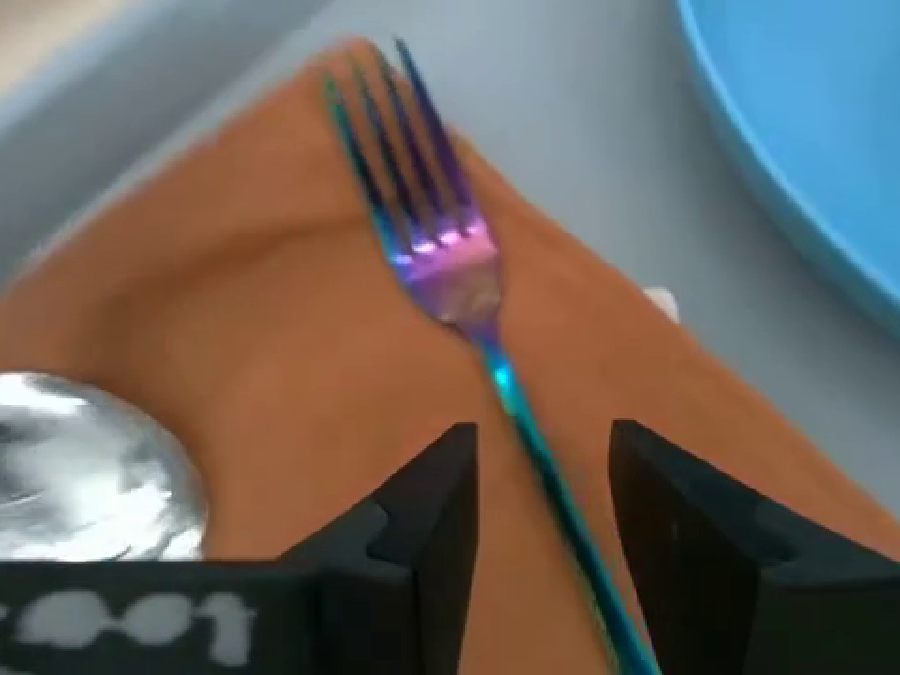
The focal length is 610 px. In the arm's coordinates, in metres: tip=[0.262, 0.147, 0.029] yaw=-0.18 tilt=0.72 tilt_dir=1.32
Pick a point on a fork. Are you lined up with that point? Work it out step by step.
Fork: at (435, 233)
Where the gripper would land, going straight down: (532, 478)
Error right in the picture ≈ -0.024 m
Error up in the picture ≈ 0.061 m
Picture right, in the arm's axes = (cos(yaw), sin(yaw)) = (cos(-0.18), sin(-0.18)) = (0.984, -0.179)
Picture up, in the arm's axes = (-sin(yaw), cos(yaw)) = (0.179, 0.984)
Move = error right × picture right + error up × picture up = -0.024 × (0.984, -0.179) + 0.061 × (0.179, 0.984) = (-0.013, 0.064) m
Target = tip + move = (0.262, 0.147) + (-0.013, 0.064) = (0.249, 0.211) m
Distance to move = √((-0.013)² + 0.064²) = 0.065 m
Lined up (within 0.02 m)? 0.065 ≥ 0.02, so no
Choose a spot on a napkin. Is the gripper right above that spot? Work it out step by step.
Napkin: at (218, 302)
Where the gripper would land, going straight down: (532, 478)
Error right in the picture ≈ -0.079 m
Error up in the picture ≈ 0.044 m
Picture right, in the arm's axes = (cos(yaw), sin(yaw)) = (cos(-0.18), sin(-0.18)) = (0.984, -0.179)
Picture up, in the arm's axes = (-sin(yaw), cos(yaw)) = (0.179, 0.984)
Move = error right × picture right + error up × picture up = -0.079 × (0.984, -0.179) + 0.044 × (0.179, 0.984) = (-0.070, 0.057) m
Target = tip + move = (0.262, 0.147) + (-0.070, 0.057) = (0.192, 0.204) m
Distance to move = √((-0.070)² + 0.057²) = 0.090 m
Lined up (within 0.02 m)? 0.090 ≥ 0.02, so no
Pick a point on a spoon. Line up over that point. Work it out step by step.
Spoon: at (64, 477)
Where the gripper would land, going straight down: (532, 478)
Error right in the picture ≈ -0.102 m
Error up in the picture ≈ -0.001 m
Picture right, in the arm's axes = (cos(yaw), sin(yaw)) = (cos(-0.18), sin(-0.18)) = (0.984, -0.179)
Picture up, in the arm's axes = (-sin(yaw), cos(yaw)) = (0.179, 0.984)
Move = error right × picture right + error up × picture up = -0.102 × (0.984, -0.179) + (-0.001) × (0.179, 0.984) = (-0.101, 0.017) m
Target = tip + move = (0.262, 0.147) + (-0.101, 0.017) = (0.161, 0.164) m
Distance to move = √((-0.101)² + 0.017²) = 0.102 m
Lined up before the move (within 0.02 m)? 0.102 ≥ 0.02, so no
